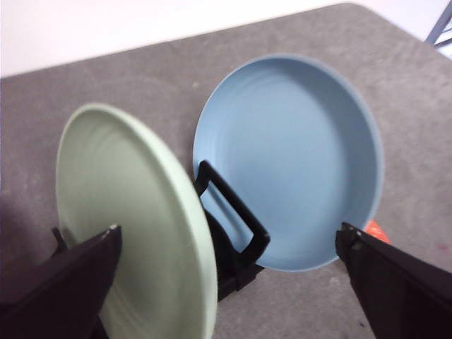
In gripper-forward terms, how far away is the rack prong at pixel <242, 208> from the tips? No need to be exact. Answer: 16 cm.
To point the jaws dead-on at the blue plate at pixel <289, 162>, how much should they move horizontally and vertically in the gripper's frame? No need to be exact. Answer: Right 6 cm, then down 3 cm.
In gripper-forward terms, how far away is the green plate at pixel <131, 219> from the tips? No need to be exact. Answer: 9 cm.
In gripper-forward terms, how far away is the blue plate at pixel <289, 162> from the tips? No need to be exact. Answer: 18 cm.
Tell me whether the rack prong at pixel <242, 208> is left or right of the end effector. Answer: Right.
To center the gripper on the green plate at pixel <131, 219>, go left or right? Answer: Left.
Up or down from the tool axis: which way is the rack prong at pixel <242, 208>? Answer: Down.
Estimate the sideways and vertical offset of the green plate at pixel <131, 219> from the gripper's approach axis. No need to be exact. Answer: Left 7 cm, then down 4 cm.
